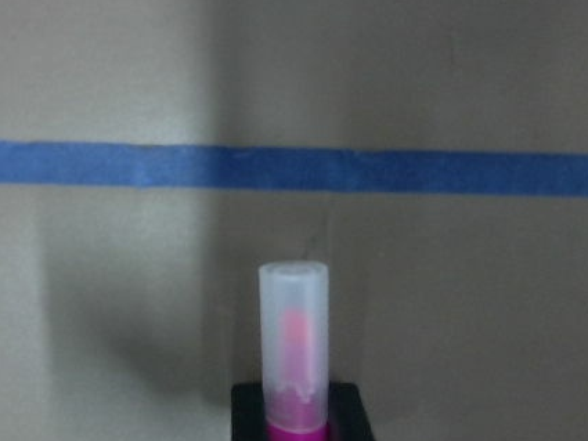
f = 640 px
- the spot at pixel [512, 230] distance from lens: 6.1 in
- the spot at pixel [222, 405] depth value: 6.1 in
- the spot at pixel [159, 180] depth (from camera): 5.7 in
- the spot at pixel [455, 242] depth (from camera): 6.0 in
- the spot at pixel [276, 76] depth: 5.6 in
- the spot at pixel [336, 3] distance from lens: 5.6 in
